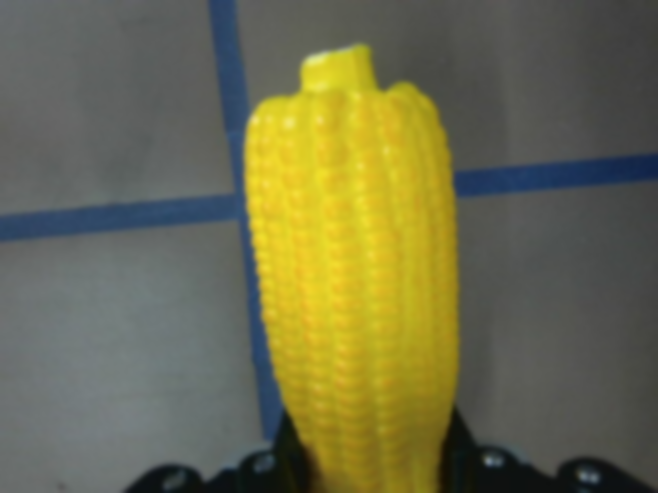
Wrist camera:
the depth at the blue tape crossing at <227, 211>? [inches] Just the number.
7.3
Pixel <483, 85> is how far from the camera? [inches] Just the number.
7.0
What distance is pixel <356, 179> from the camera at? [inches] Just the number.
4.2
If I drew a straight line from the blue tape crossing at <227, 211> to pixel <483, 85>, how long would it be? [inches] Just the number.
4.2
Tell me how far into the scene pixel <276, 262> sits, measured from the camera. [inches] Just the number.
4.5
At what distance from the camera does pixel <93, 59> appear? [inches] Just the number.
6.9
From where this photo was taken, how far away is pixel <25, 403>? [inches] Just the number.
7.7
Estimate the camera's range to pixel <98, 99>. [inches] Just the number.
7.0
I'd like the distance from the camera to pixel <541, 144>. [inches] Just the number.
7.2
